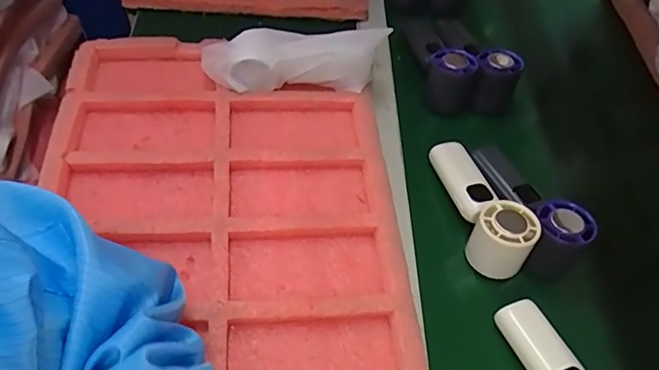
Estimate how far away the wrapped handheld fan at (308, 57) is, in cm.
54.6
